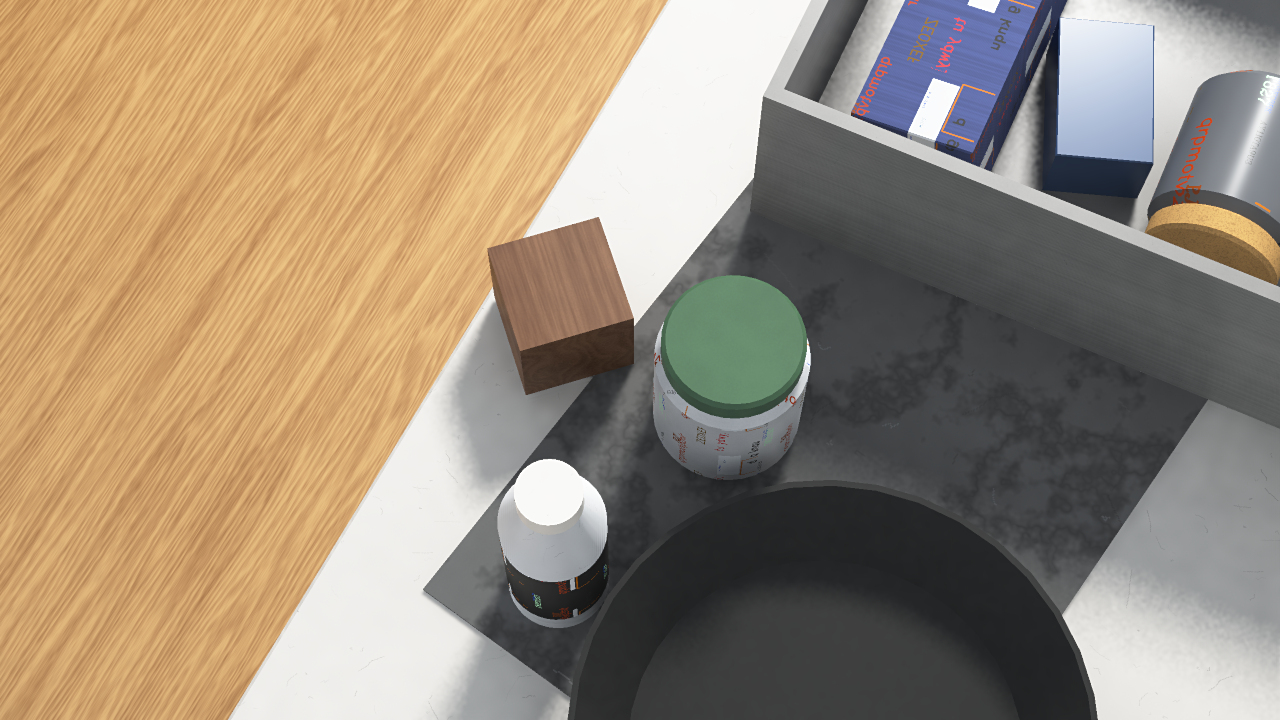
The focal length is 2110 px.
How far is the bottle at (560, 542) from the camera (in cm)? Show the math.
Real span ≈ 4.7 cm
Opposite edges: (501, 547), (607, 539)
Apparent span = √((607 - 501)² + (547 - 539)²) = 106 px
Distance = focal length × real span / apparent span = 2110 × 4.7 / 106 = 93.6 cm
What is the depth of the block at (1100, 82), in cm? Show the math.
Real span ≈ 9.0 cm
Opposite edges: (1097, 194), (1102, 21)
Apparent span = √((1102 - 1097)² + (194 - 21)²) = 173 px
Distance = focal length × real span / apparent span = 2110 × 9.0 / 173 = 109.8 cm
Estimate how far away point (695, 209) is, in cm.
110.1
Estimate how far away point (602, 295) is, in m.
1.02
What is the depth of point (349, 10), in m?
2.10
